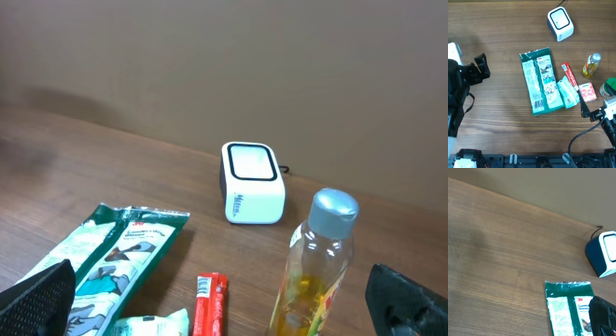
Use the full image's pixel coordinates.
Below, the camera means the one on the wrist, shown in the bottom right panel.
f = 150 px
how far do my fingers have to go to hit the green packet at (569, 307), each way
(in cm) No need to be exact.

right by 15 cm, down by 22 cm and forward by 21 cm

